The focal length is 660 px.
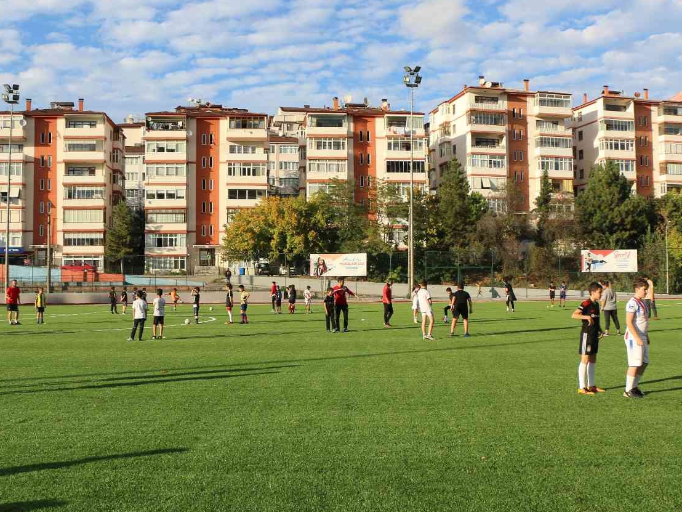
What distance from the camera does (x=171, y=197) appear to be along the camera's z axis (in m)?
77.0

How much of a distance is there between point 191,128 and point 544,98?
138 ft

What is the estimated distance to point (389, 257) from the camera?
5957cm

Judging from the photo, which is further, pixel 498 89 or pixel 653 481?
pixel 498 89

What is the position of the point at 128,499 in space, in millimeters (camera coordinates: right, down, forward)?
(-1917, 2199, 6124)

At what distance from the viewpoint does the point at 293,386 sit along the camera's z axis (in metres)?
11.9

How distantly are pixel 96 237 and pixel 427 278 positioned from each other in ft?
138

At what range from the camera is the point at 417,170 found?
3100 inches

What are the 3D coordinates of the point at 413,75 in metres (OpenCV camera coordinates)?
(5.14, -12.68, 46.24)

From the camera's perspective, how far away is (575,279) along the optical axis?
5627 centimetres

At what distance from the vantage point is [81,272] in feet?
204

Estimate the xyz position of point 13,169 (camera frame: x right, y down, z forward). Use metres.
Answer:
(-37.94, -10.02, 79.08)

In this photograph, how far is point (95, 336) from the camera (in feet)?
73.8

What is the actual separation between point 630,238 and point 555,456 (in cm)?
6577

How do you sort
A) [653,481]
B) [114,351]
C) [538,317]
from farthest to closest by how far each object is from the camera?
[538,317] > [114,351] > [653,481]

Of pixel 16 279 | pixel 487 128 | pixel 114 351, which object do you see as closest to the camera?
pixel 114 351

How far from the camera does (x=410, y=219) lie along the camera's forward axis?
46841 mm

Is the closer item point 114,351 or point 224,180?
point 114,351

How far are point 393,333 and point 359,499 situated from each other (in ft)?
56.7

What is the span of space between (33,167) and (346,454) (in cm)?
8294

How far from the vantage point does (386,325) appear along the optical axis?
85.2 ft

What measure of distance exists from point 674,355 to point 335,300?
11.3 metres
